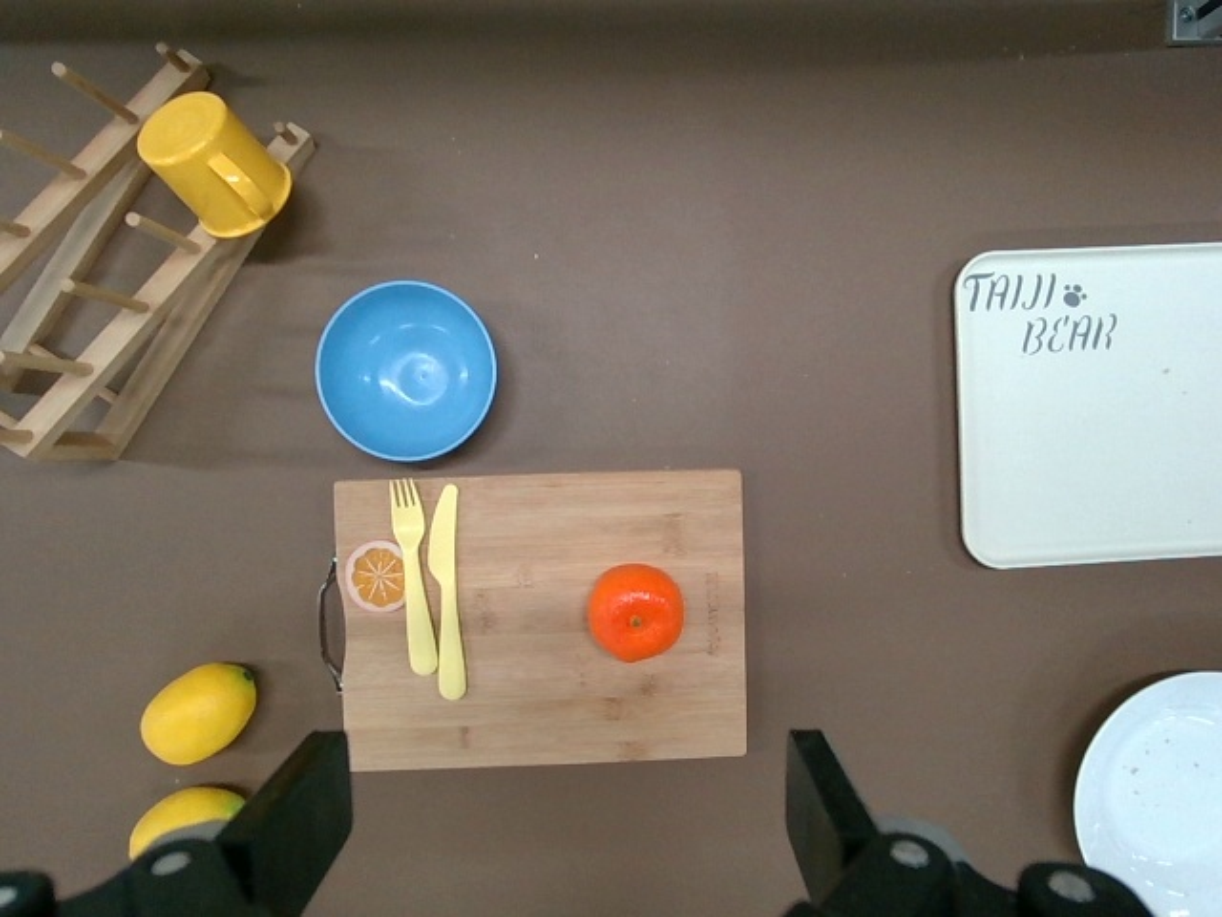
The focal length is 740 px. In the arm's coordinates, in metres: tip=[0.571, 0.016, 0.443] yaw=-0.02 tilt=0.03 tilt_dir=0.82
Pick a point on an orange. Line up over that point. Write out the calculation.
Orange: pixel (634, 612)
Going straight down, the gripper lands at: (593, 510)
Error right in the image ~ 0.029 m
Error up in the image ~ -0.069 m
Image right, in the arm's axes = (cos(yaw), sin(yaw)) = (cos(-0.02), sin(-0.02)) = (1.000, -0.020)
Image up, in the arm's axes = (-sin(yaw), cos(yaw)) = (0.020, 1.000)
Move = error right * image right + error up * image up = 0.029 * (1.000, -0.020) + (-0.069) * (0.020, 1.000) = (0.028, -0.070) m
Target = tip + move = (0.571, 0.016) + (0.028, -0.070) = (0.599, -0.054) m
Length of the move = sqrt(0.028**2 + (-0.070)**2) = 0.075 m
Lined up before moving (within 0.02 m)? 0.075 >= 0.02, so no
